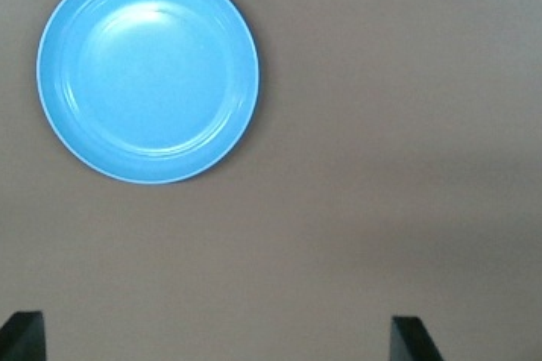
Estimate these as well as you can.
The blue plate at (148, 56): how do the jaws need to move on all three axes to get there?
(A) 9.0 centimetres to the right, 7.0 centimetres up, 38.5 centimetres forward
(B) 9.0 centimetres to the right, 7.0 centimetres down, 38.5 centimetres forward
(C) 9.0 centimetres to the left, 7.0 centimetres up, 38.5 centimetres forward
(D) 9.0 centimetres to the left, 7.0 centimetres down, 38.5 centimetres forward
-> C
